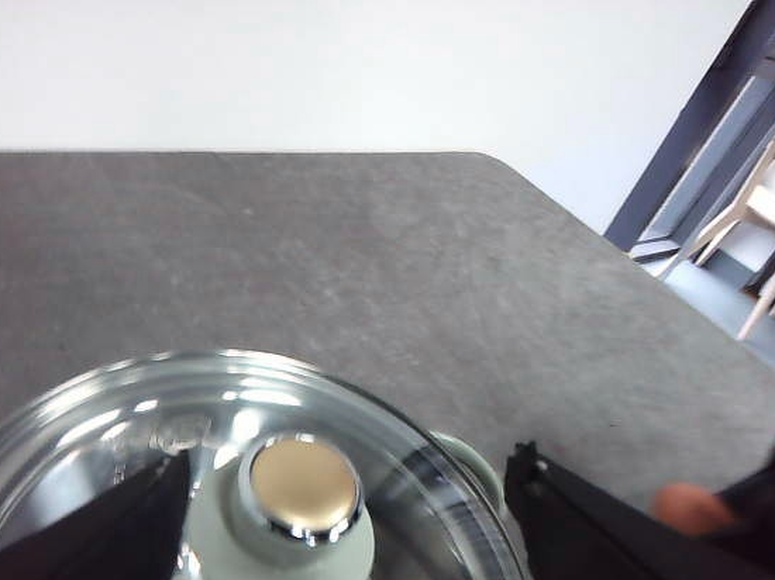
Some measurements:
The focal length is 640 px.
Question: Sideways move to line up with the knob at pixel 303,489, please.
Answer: 1.6 cm left.

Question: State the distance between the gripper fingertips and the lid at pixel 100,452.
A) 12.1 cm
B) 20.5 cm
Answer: B) 20.5 cm

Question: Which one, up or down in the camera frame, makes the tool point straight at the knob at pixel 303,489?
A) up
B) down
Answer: B) down

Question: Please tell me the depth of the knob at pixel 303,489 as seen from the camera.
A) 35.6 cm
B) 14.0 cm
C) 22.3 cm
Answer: C) 22.3 cm

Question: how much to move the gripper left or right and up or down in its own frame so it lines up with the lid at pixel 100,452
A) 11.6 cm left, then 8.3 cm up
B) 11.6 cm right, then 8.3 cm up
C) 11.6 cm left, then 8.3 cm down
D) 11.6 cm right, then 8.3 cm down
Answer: C) 11.6 cm left, then 8.3 cm down

